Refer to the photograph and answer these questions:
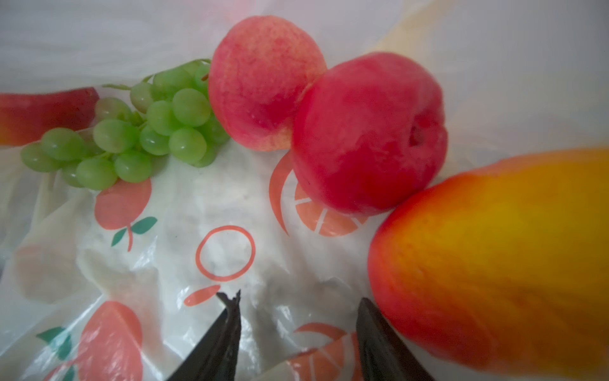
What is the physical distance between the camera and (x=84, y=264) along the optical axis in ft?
0.425

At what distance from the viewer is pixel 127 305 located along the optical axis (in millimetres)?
116

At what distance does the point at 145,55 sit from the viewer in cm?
19.9

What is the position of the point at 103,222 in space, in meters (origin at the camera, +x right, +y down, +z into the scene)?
(-0.127, 0.020, 0.138)

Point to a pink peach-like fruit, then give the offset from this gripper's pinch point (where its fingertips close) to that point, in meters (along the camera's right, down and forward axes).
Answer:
(263, 86), offset (-0.016, -0.092, -0.003)

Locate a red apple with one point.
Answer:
(365, 132)

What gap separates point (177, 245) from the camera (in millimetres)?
124

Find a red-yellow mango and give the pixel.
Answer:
(494, 250)

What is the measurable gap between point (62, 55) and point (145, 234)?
0.796 ft

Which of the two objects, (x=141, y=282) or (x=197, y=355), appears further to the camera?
(x=141, y=282)

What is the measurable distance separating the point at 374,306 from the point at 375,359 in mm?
16

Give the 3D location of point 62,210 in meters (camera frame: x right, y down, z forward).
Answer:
(-0.164, 0.014, 0.147)

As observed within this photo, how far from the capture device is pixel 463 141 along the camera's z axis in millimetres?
118

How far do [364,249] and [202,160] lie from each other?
0.109 m

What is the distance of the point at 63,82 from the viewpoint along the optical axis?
0.207 metres

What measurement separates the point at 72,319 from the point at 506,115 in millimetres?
263

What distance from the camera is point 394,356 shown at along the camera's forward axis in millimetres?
64

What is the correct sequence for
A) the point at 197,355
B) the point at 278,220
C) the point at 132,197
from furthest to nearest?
the point at 132,197
the point at 278,220
the point at 197,355

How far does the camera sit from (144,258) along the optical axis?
0.125 metres

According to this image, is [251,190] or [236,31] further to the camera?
[251,190]
